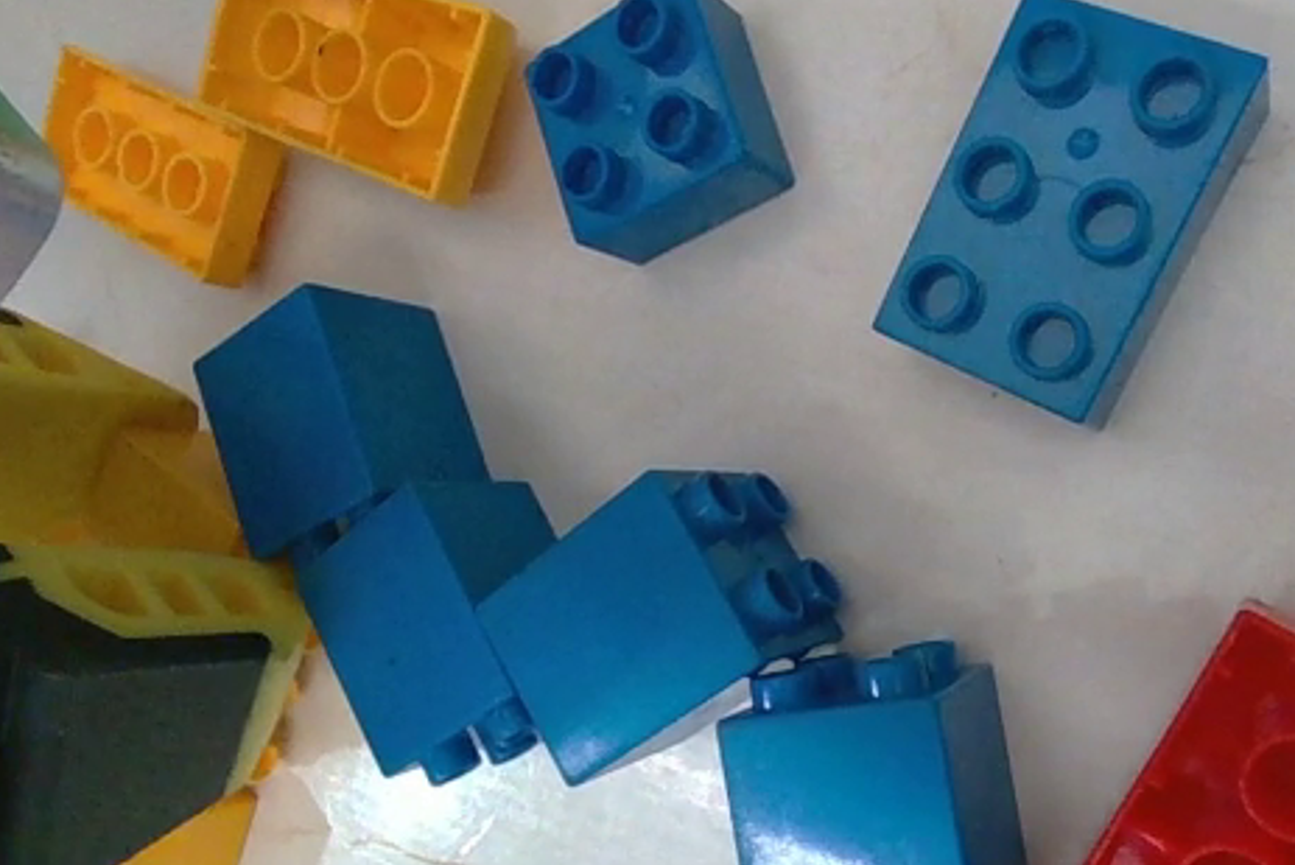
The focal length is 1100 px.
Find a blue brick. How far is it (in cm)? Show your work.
Pixel: (1111, 124)
Endpoints: (992, 381), (1158, 26)
Apparent size = sqrt((1158 - 992)**2 + (381 - 26)**2) = 392 px
Real size ~ 4.7 cm
Distance from the camera = focal length * real size / apparent size = 1100 * 4.7 / 392 = 13.2 cm
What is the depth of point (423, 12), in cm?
18.4
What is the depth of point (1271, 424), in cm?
14.7
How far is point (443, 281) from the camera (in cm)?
21.0
